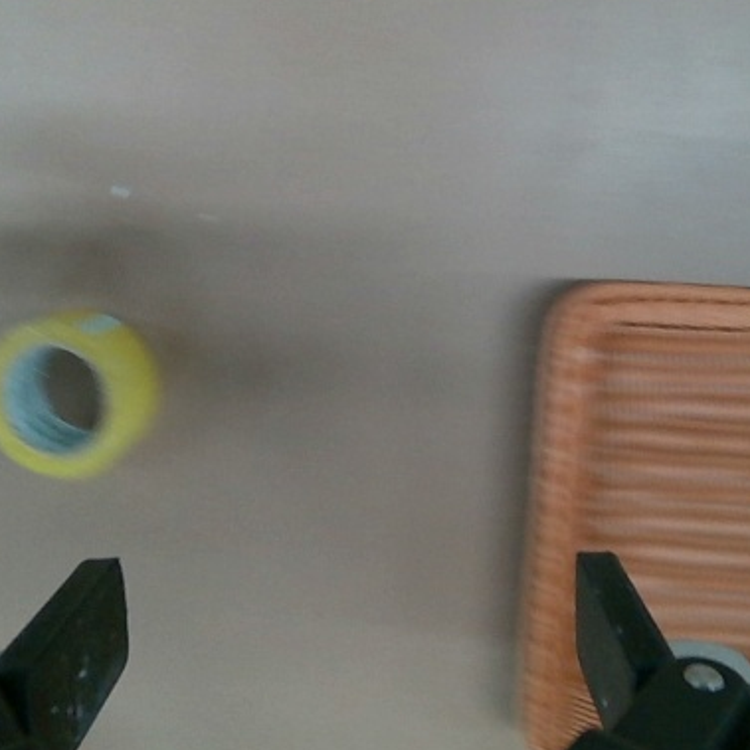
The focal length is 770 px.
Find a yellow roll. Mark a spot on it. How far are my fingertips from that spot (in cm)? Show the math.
Where the fingertips would meet: pixel (352, 568), depth: about 16.4 cm
Yellow roll: pixel (26, 426), depth: about 50.2 cm
Forward = object depth - fingertip depth = 50.2 - 16.4 = 33.8 cm
Right of the fingertips: about -23.7 cm
Down from the fingertips: about 3.0 cm
Straight-line distance = sqrt(forward^2 + right^2 + down^2) = sqrt(33.8^2 + (-23.7)^2 + 3.0^2) = 41.4 cm
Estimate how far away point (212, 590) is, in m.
0.570
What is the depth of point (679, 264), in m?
0.511
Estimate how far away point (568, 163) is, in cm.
50.6
